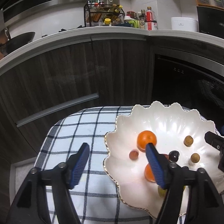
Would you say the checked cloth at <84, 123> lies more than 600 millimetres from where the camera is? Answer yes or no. no
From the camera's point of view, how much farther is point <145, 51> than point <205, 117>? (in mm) Around 208 millimetres deeper.
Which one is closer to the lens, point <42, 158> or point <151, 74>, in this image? Point <42, 158> is closest.
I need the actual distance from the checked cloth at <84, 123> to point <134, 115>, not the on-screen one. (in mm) 162 millimetres
